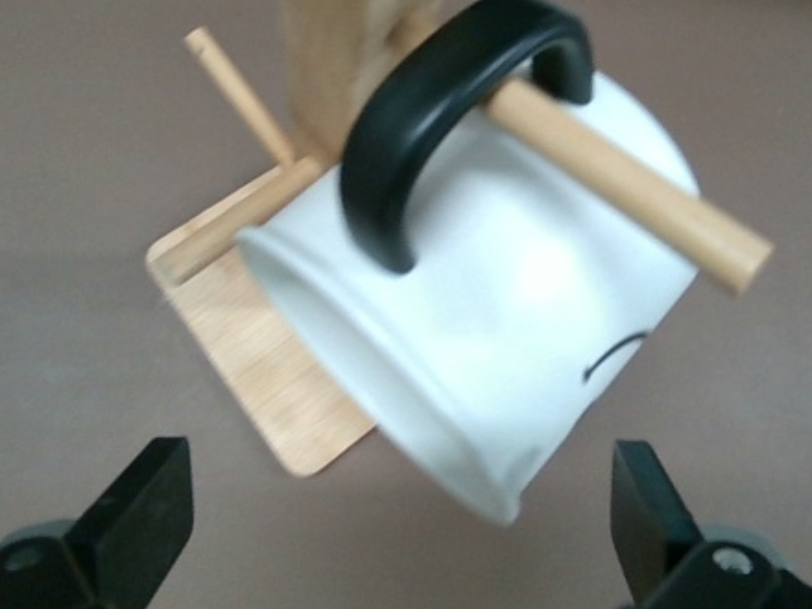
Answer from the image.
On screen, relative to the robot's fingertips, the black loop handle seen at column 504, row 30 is higher.
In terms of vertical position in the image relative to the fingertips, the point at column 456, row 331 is further up.
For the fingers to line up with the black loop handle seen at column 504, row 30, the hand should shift 2.1 cm to the right.
